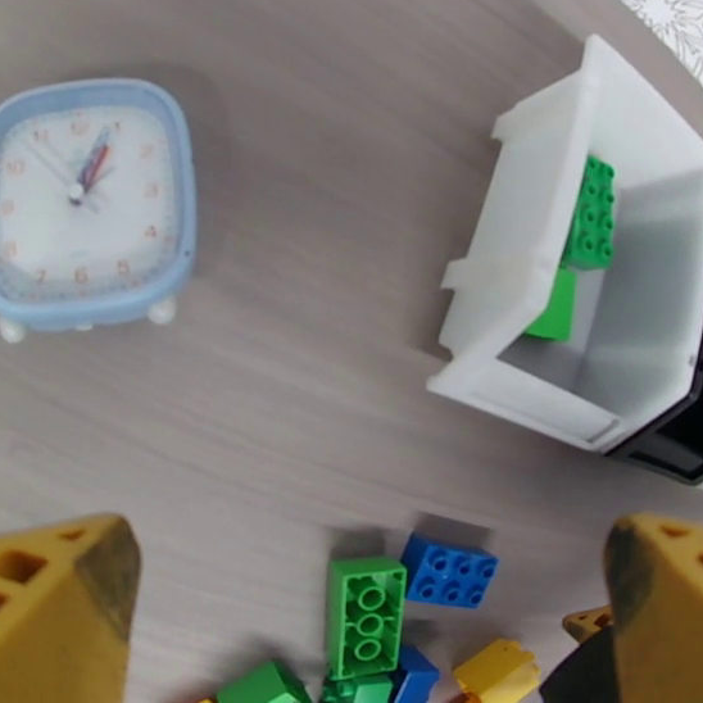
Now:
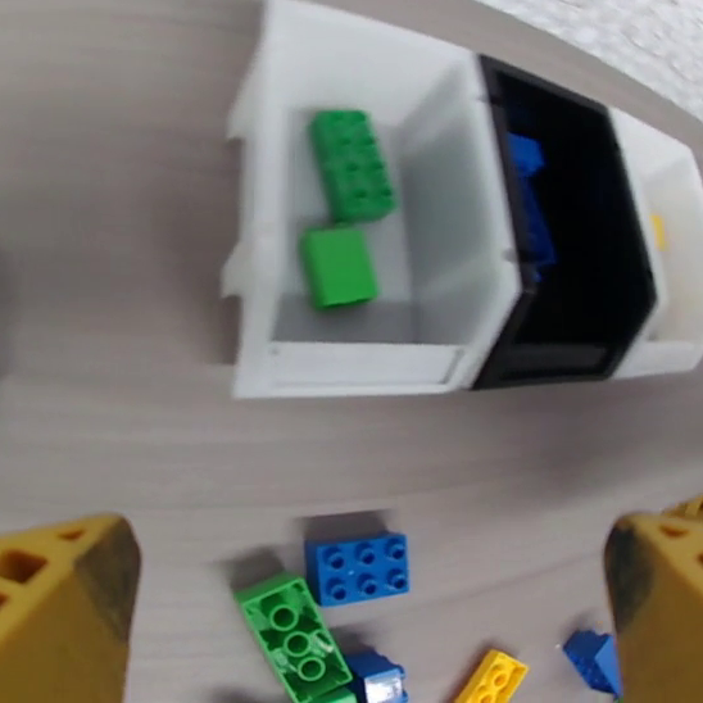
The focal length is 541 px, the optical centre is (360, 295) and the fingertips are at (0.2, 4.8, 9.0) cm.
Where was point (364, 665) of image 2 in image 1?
[411, 660]
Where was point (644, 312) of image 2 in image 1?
out of view
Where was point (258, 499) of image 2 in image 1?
[394, 483]
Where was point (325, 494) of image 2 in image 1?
[450, 499]
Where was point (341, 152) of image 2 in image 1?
[585, 197]
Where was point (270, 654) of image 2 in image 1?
[343, 626]
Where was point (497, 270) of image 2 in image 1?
[679, 368]
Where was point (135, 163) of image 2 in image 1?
[399, 120]
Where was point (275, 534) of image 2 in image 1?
[394, 520]
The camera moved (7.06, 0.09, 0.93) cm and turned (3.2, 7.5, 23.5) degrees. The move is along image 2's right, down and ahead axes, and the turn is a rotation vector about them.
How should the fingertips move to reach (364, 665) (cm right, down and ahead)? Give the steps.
In image 1: (411, 660)
Lens distortion: too large to triangulate
Depth by eye ≈ 21.6 cm
Right of the camera ≈ 0.2 cm
Down from the camera ≈ 18.2 cm
From the fingertips = (right, down, depth) − fingertips = (0.2, 18.2, 21.6) − (0.2, 4.8, 9.0) = (0.0, 13.4, 12.6) cm
Between the fingers? no
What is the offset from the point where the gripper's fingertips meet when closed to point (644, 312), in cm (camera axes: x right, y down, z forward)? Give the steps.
In image 1: out of view, so can't triangulate
Depth by eye ≈ 29.4 cm
Right of the camera ≈ 17.3 cm
Down from the camera ≈ 1.0 cm
From the fingertips = (right, down, depth) − fingertips = (17.3, 1.0, 29.4) − (0.2, 4.8, 9.0) = (17.1, -3.8, 20.4) cm
Between the fingers? no
